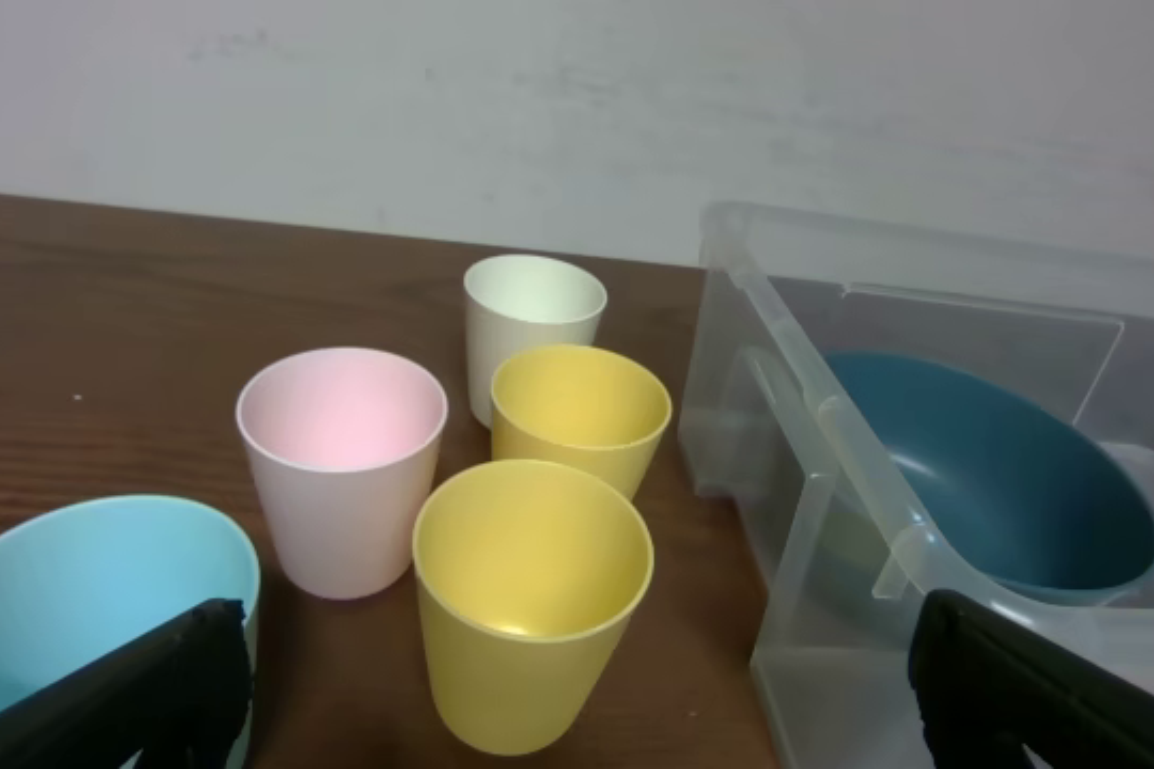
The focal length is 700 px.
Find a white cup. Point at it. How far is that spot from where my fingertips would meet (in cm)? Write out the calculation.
Where the fingertips would meet: at (560, 631), depth: about 9.5 cm
White cup: at (535, 297), depth: about 39.0 cm
Ahead = object depth - fingertip depth = 39.0 - 9.5 = 29.5 cm
Right of the fingertips: about -1.7 cm
Down from the fingertips: about -8.3 cm
Distance = sqrt(ahead^2 + right^2 + down^2) = sqrt(29.5^2 + (-1.7)^2 + (-8.3)^2) = 30.7 cm
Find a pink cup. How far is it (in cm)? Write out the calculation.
Position in the image: (340, 413)
Edge pixels: (325, 351), (390, 581)
Size in the image = sqrt((390 - 325)^2 + (581 - 351)^2) = 239 px
Physical size: about 9.7 cm
Distance from the camera = focal length * physical size / size in the image = 700 * 9.7 / 239 = 28.4 cm
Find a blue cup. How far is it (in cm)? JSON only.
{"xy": [107, 565], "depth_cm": 20.8}
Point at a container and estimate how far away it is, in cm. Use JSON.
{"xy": [1101, 332], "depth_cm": 42.4}
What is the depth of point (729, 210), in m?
0.360
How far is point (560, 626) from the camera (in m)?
0.269
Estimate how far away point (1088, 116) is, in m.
0.582
